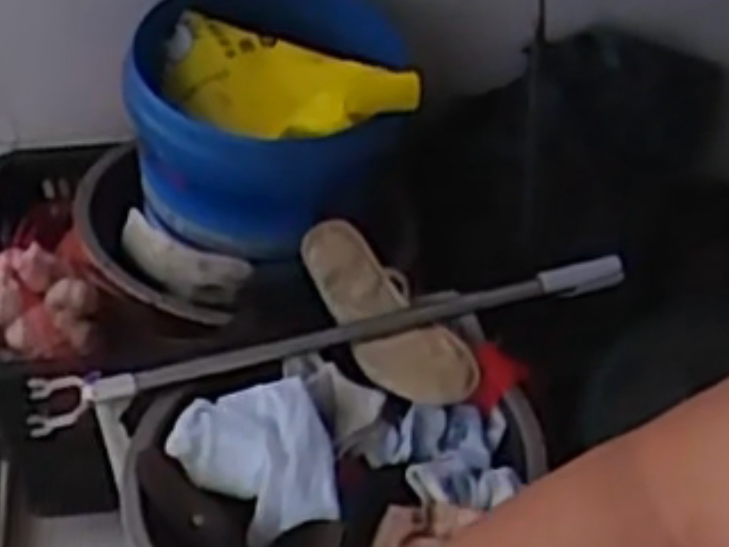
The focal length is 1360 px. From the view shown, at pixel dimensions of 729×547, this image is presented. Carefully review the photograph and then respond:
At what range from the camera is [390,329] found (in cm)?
120.2

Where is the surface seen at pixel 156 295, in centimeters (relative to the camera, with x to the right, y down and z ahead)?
(-19.7, 2.0, 128.5)

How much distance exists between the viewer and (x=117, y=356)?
1345 millimetres

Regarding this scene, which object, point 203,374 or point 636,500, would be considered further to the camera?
point 203,374

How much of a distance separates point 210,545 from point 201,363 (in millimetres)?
169

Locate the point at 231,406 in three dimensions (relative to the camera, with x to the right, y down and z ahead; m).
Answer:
(-0.115, 0.115, 1.174)

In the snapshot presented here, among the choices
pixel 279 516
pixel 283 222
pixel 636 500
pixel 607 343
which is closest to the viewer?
pixel 636 500

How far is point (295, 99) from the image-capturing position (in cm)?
119.0

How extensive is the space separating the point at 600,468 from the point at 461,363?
2.285 feet

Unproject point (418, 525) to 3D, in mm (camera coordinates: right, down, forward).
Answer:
(43, 203, 1105)

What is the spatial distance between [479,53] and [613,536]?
1.032 m

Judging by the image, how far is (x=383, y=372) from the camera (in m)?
1.192

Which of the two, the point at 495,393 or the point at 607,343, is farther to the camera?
the point at 607,343

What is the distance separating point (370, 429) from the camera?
1.191m

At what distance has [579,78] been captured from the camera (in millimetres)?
1455

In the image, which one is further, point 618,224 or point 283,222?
point 618,224

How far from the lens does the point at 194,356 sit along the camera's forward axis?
47.20 inches

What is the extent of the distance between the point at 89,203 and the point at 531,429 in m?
0.494

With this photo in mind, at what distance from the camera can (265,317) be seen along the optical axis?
1212mm

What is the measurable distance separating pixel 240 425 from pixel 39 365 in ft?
0.777

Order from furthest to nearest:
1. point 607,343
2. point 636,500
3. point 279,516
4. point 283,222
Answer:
point 607,343 → point 283,222 → point 279,516 → point 636,500

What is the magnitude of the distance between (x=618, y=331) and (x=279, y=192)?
1.520ft

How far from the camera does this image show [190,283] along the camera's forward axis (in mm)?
1306
